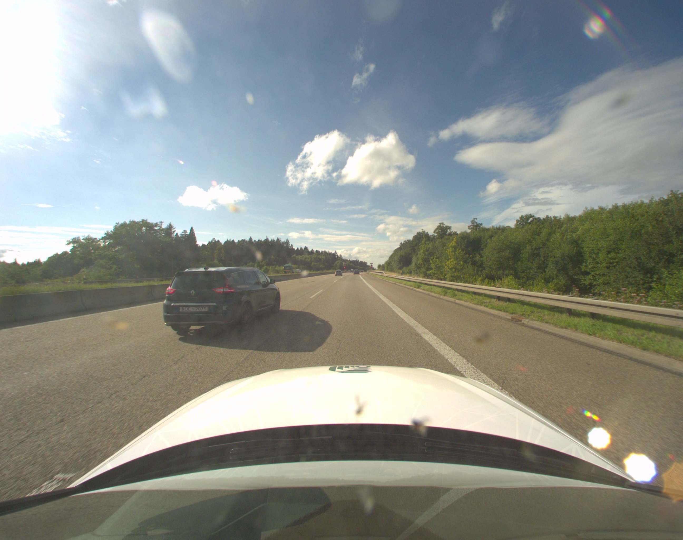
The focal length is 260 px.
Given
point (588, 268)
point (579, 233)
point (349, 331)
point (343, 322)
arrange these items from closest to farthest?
point (349, 331)
point (343, 322)
point (588, 268)
point (579, 233)

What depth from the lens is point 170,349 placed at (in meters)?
4.81

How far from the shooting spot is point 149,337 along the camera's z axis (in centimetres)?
413

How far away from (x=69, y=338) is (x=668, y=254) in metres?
42.2

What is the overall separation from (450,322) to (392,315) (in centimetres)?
188

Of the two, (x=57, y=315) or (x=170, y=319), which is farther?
(x=57, y=315)

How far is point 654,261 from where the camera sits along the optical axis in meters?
24.1

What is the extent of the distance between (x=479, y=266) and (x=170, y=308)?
53.1 metres

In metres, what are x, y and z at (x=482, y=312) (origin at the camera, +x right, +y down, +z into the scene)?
(4.55, 1.46, 8.56)

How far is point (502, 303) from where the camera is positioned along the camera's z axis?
9453 mm

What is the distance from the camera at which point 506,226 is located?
6990 cm

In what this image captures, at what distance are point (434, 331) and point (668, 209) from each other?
41.3 m

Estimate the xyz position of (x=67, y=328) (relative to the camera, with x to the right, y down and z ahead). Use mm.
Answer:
(-7602, 1613, 6967)

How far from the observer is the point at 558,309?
7.51m

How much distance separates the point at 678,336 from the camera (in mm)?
4691

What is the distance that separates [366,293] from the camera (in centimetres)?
1622

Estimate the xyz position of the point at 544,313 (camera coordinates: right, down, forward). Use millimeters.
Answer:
(5886, 1315, 7585)

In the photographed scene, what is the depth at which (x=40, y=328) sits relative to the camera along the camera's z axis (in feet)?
23.1

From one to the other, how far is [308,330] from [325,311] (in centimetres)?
294

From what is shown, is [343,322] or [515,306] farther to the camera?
[515,306]

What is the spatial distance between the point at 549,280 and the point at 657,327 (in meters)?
30.5

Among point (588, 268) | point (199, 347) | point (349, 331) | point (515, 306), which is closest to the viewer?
point (199, 347)

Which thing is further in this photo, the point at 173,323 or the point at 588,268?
the point at 588,268
